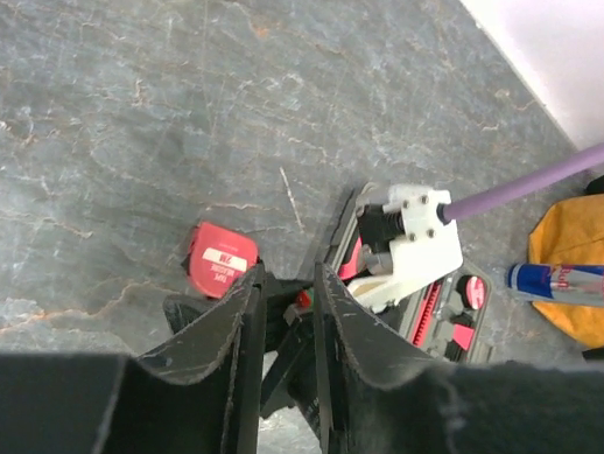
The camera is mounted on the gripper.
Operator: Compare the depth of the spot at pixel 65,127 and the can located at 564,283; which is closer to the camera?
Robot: The spot at pixel 65,127.
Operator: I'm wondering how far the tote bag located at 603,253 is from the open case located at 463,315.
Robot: Approximately 23.4 cm.
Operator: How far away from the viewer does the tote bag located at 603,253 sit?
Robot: Approximately 63.3 cm.
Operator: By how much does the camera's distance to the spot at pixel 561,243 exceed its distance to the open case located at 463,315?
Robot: Approximately 10.0 cm.
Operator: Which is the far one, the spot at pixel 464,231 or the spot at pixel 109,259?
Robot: The spot at pixel 464,231.
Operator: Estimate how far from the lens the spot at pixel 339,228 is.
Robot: Approximately 47.6 cm.
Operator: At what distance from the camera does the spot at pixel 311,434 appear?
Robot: Approximately 45.8 cm.
